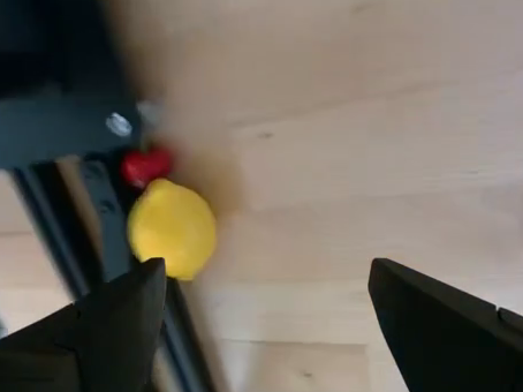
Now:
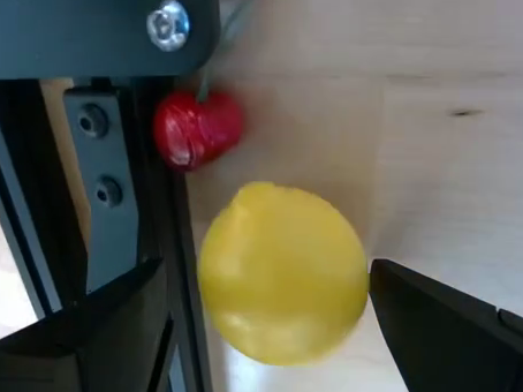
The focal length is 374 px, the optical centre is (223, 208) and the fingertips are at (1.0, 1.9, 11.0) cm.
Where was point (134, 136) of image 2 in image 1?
[112, 178]
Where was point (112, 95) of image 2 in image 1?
[98, 159]
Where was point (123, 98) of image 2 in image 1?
[105, 161]
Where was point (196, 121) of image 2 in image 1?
[142, 164]
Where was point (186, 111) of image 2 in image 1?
[137, 160]
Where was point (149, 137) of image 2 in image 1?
[121, 177]
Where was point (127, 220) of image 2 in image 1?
[117, 221]
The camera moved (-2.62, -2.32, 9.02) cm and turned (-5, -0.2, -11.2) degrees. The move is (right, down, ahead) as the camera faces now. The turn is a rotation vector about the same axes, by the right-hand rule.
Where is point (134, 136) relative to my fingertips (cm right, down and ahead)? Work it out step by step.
Match in image 1: (112, 178)
Lens distortion: small
With the camera's turn undone = (112, 178) rotated by (5, 0.2, 11.2) degrees = (123, 124)
Parallax in y = 124 − 136 = -12 px
Pixels from centre = 124 − 208 = -84 px
Depth = (focal length × move down − pixels from centre × move ahead) / parallax = (374 × (-2.32) − (-84) × 9.02) / (-12) = (-867.68 − (-757.68)) / (-12) = -110 / (-12) = 9.2 cm
Right of the camera = (x − centre x) × depth / focal length = (134 − 223) × 9.2 / 374 = -2.2 cm
Down from the camera = (y − centre y) × depth / focal length = (136 − 208) × 9.2 / 374 = -1.8 cm
Offset = (right, down, depth) − fingertips = (-2.2, -1.8, 9.2) − (1.0, 1.9, 11.0) = (-3.2, -3.7, -1.8) cm
Between the fingers? no
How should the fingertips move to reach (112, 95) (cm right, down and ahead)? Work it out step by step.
Match in image 1: (98, 159)
Lens distortion: small
With the camera's turn undone = (98, 159) rotated by (5, 0.2, 11.2) degrees = (112, 102)
Parallax in y = 102 − 95 = 7 px, too small to triangulate
Depth by eye ≈ 9.2 cm
Right of the camera = (x − centre x) × depth / focal length = (112 − 223) × 9.2 / 374 = -2.7 cm
Down from the camera = (y − centre y) × depth / focal length = (95 − 208) × 9.2 / 374 = -2.8 cm
Offset = (right, down, depth) − fingertips = (-2.7, -2.8, 9.2) − (1.0, 1.9, 11.0) = (-3.7, -4.7, -1.8) cm
Between the fingers? no
